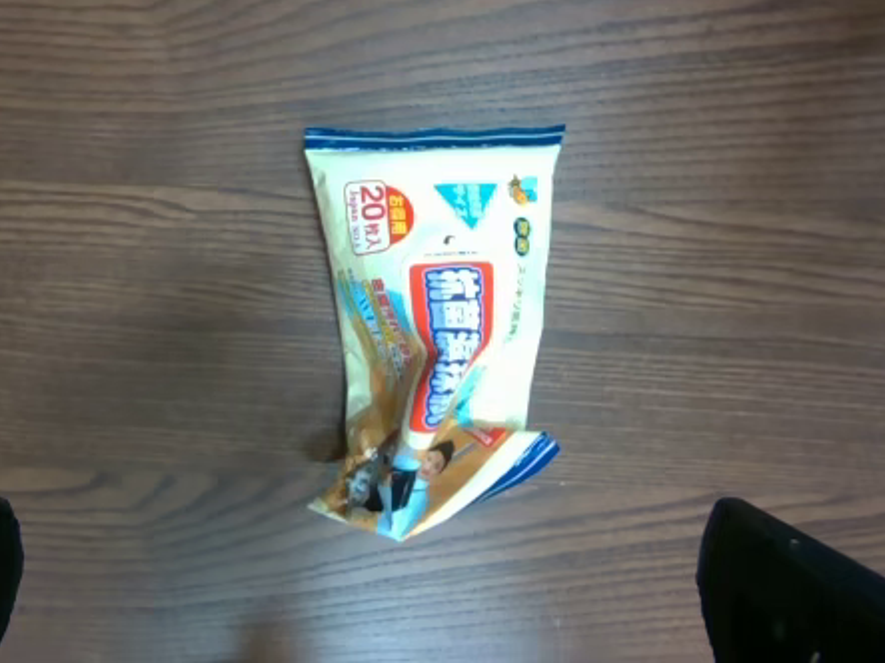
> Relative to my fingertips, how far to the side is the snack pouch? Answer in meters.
0.043 right
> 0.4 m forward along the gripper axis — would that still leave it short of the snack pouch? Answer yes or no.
no
